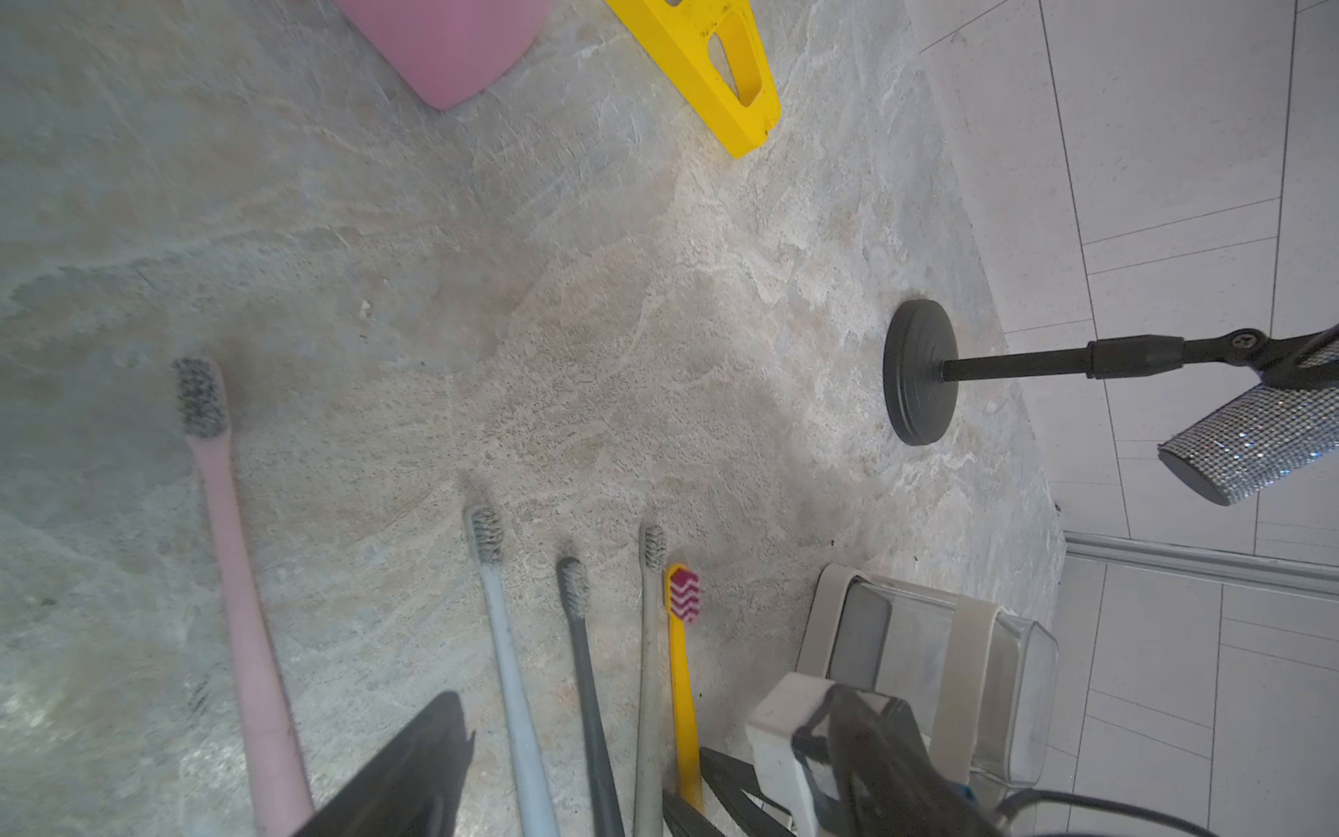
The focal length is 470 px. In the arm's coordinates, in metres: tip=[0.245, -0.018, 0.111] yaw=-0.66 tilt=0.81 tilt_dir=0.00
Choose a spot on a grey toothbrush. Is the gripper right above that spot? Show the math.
Grey toothbrush: pixel (481, 518)
Spot straight below the gripper: (482, 589)
Error right in the picture ≈ -0.003 m
Error up in the picture ≈ 0.025 m
Picture right, in the arm's axes = (cos(yaw), sin(yaw)) = (cos(-0.66), sin(-0.66)) = (0.790, -0.613)
Picture up, in the arm's axes = (-sin(yaw), cos(yaw)) = (0.613, 0.790)
Move = error right * picture right + error up * picture up = -0.003 * (0.790, -0.613) + 0.025 * (0.613, 0.790) = (0.013, 0.022) m
Goal = tip + move = (0.245, -0.018) + (0.013, 0.022) = (0.258, 0.004) m
Distance to move = sqrt(0.013^2 + 0.022^2) = 0.026 m
Lined up (within 0.02 m)? 0.026 >= 0.02, so no
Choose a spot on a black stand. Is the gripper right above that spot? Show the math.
Black stand: pixel (923, 367)
Spot straight below the gripper: (482, 589)
Error right in the picture ≈ 0.340 m
Error up in the picture ≈ 0.100 m
Picture right, in the arm's axes = (cos(yaw), sin(yaw)) = (cos(-0.66), sin(-0.66)) = (0.790, -0.613)
Picture up, in the arm's axes = (-sin(yaw), cos(yaw)) = (0.613, 0.790)
Move = error right * picture right + error up * picture up = 0.340 * (0.790, -0.613) + 0.100 * (0.613, 0.790) = (0.330, -0.129) m
Goal = tip + move = (0.245, -0.018) + (0.330, -0.129) = (0.575, -0.147) m
Distance to move = sqrt(0.330^2 + (-0.129)^2) = 0.354 m
Lined up (within 0.02 m)? 0.354 >= 0.02, so no
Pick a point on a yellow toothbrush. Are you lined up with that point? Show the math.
Yellow toothbrush: pixel (681, 579)
Spot straight below the gripper: (482, 589)
Error right in the picture ≈ 0.089 m
Error up in the picture ≈ -0.012 m (as if seen from straight overhead; perspective puts the point's pixel above the landing spot)
Picture right, in the arm's axes = (cos(yaw), sin(yaw)) = (cos(-0.66), sin(-0.66)) = (0.790, -0.613)
Picture up, in the arm's axes = (-sin(yaw), cos(yaw)) = (0.613, 0.790)
Move = error right * picture right + error up * picture up = 0.089 * (0.790, -0.613) + (-0.012) * (0.613, 0.790) = (0.063, -0.064) m
Goal = tip + move = (0.245, -0.018) + (0.063, -0.064) = (0.308, -0.082) m
Distance to move = sqrt(0.063^2 + (-0.064)^2) = 0.090 m
Lined up (within 0.02 m)? 0.090 >= 0.02, so no
